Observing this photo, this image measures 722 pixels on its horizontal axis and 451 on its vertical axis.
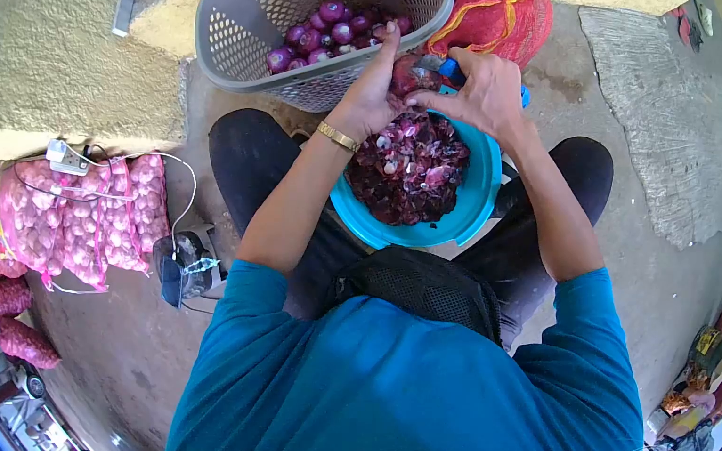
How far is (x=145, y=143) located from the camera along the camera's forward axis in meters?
0.65

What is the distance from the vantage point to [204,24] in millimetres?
385

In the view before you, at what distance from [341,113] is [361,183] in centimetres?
40.0

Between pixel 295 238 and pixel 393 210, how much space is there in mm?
438

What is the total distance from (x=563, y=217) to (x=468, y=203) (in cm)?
41.7

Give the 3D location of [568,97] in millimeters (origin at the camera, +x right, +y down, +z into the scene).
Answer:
(667, -401, 693)

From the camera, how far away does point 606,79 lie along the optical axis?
25.57 inches

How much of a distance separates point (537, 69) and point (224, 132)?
0.90 metres

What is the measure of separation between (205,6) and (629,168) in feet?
4.36

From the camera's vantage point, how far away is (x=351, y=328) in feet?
0.93

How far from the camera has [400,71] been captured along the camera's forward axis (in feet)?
0.93

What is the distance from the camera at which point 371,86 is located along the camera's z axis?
0.29 meters

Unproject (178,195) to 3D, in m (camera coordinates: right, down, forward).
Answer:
(-0.636, -0.091, 0.862)

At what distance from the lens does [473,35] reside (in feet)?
1.76

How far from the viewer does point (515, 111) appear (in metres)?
0.27

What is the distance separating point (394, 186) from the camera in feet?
2.29

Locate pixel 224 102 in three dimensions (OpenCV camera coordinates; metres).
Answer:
(-0.457, -0.394, 0.822)
